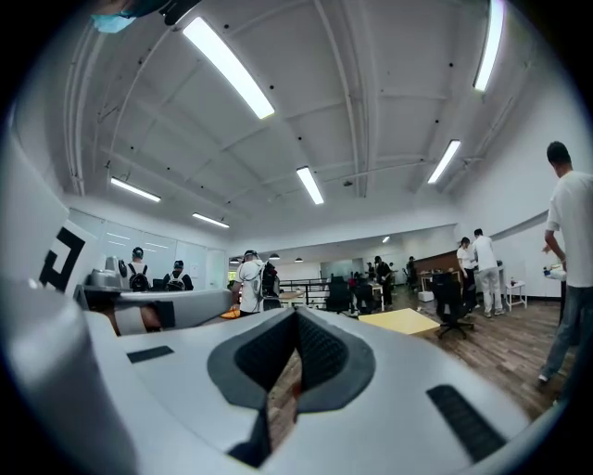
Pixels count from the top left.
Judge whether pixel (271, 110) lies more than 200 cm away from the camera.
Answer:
No
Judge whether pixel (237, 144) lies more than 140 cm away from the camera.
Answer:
Yes
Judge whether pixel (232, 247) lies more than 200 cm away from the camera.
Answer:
Yes
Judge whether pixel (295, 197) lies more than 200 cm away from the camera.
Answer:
Yes
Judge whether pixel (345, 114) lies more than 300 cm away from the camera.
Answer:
No
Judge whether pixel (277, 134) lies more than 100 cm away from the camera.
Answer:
Yes
